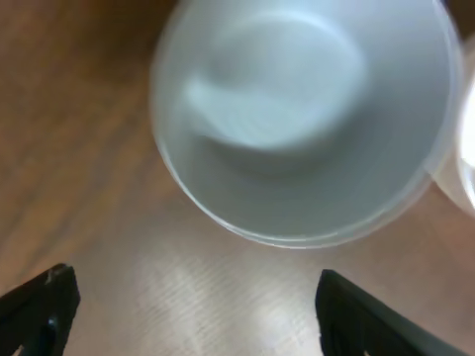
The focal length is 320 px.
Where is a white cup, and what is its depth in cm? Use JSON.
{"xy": [306, 93], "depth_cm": 17.0}
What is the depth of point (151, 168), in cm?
18.2
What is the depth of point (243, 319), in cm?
19.9
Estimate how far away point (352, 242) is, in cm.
18.6
